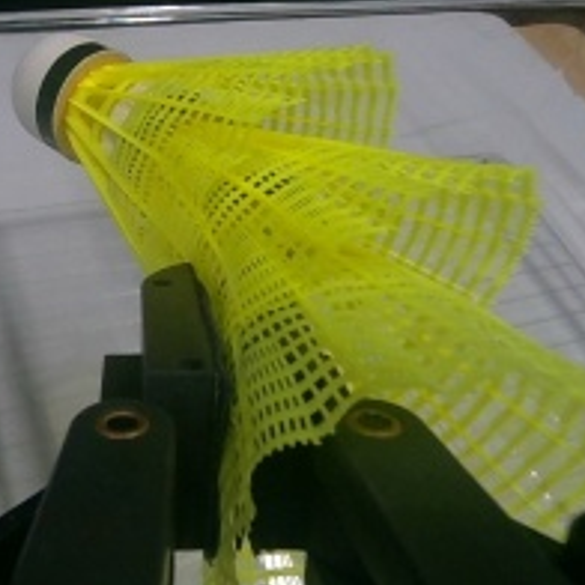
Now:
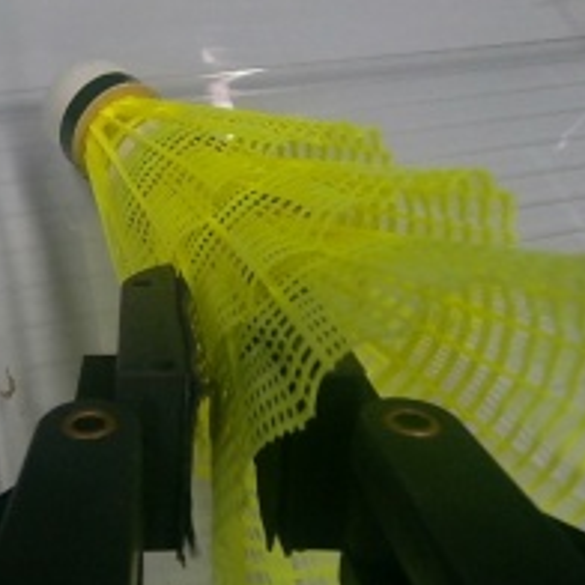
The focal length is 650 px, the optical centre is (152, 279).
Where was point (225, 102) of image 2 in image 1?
hidden
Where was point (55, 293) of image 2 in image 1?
[19, 384]
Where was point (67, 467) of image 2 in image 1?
on the gripper
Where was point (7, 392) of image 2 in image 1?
out of view
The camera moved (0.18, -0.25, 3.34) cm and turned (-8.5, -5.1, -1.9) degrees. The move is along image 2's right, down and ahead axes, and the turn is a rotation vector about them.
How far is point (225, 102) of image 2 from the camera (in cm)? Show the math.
Same point in image 1: hidden, so can't triangulate
Depth: about 19.8 cm
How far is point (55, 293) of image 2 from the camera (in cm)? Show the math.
Same point in image 1: (19, 384)
Lens distortion: small
Without the rotation = (19, 384) rotated by (8.5, 5.1, 1.9) degrees = (78, 282)
Shift in x = 78 - 55 = 23 px
Pixels from centre = 78 - 152 = -74 px
Depth = (focal length * move right - pixels from centre * move ahead) / shift = (650 * 0.18 - (-74) * 3.34) / 23 = (117 - (-247.16)) / 23 = 364.16 / 23 = 15.8 cm
